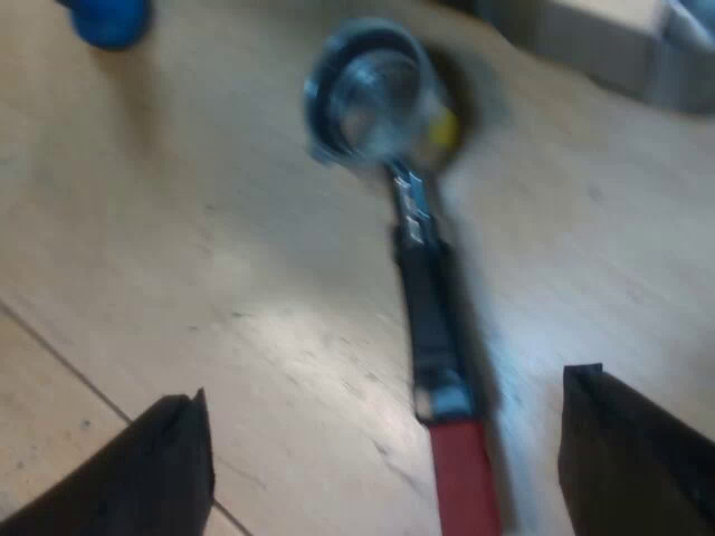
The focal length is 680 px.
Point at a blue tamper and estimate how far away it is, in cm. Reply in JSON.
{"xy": [110, 19], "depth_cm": 36.8}
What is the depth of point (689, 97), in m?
0.248
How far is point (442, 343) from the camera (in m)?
0.270
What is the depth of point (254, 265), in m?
0.340
